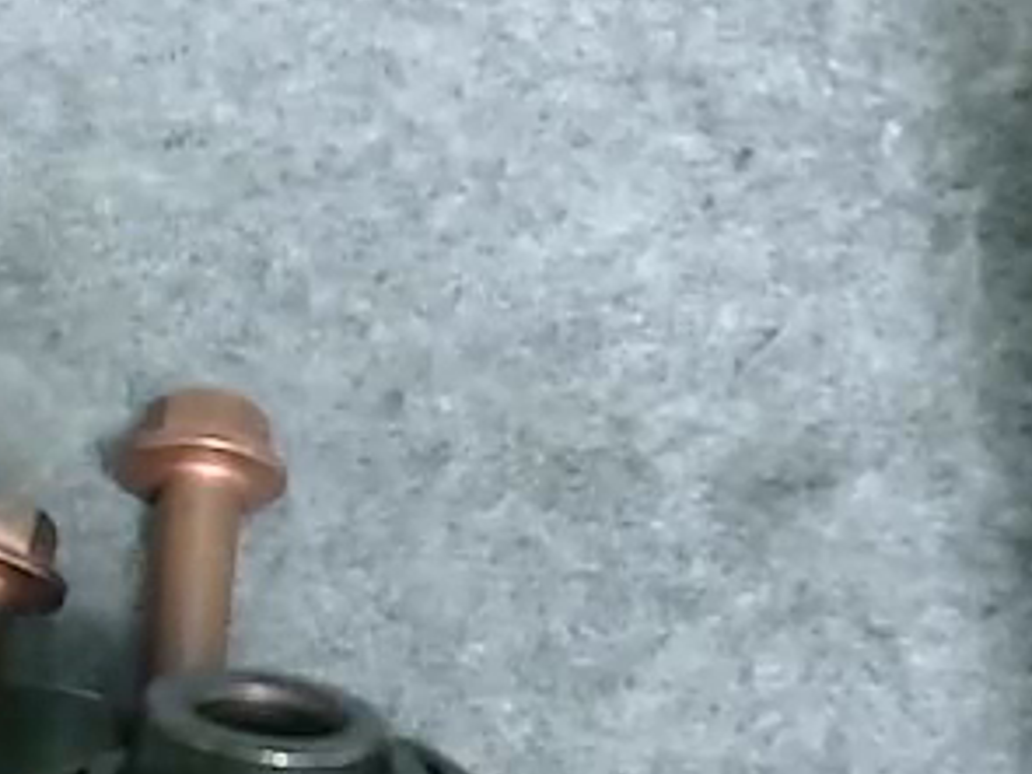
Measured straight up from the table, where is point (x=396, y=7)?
0.000 meters
